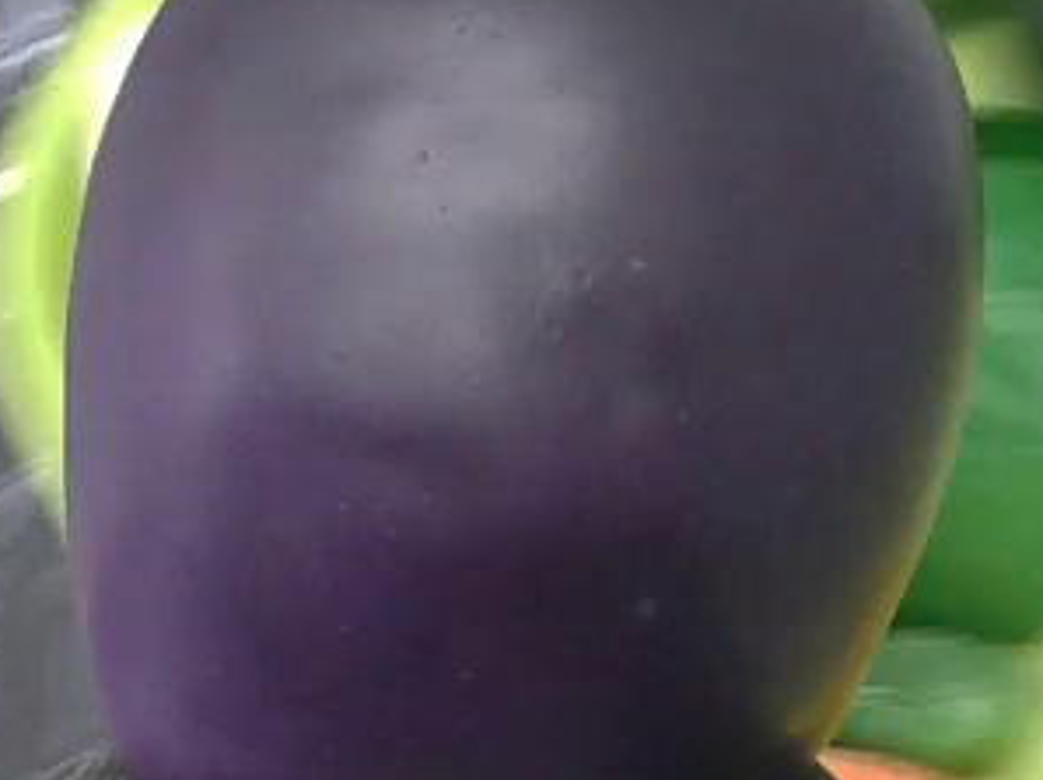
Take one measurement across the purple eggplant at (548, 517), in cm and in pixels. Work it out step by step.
Actual span ≈ 6.3 cm
Endpoints: (71, 517), (929, 517)
Span in pixels = 929 - 71 = 858 px
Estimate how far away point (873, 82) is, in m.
0.10
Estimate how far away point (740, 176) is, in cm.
9.3
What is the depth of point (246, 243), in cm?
9.4
